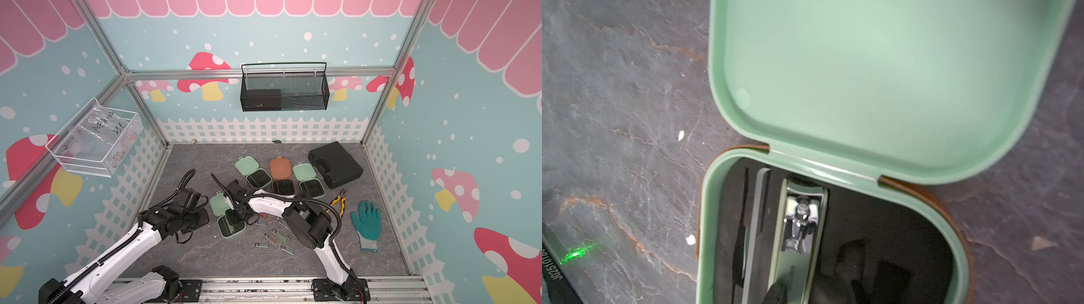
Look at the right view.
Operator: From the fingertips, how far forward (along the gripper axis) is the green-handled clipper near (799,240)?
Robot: About 0.8 centimeters along the axis.
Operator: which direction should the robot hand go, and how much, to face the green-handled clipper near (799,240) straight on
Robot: Approximately 0.8 centimeters left and 2.3 centimeters up.
